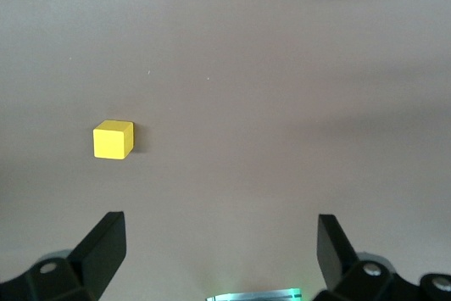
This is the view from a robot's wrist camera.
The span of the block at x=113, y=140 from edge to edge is 6.4 cm.
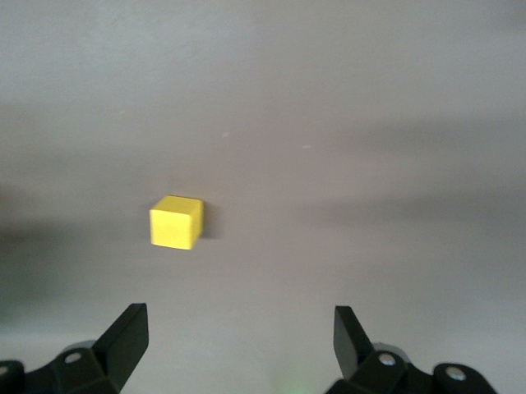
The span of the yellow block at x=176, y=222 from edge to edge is 6.9 cm.
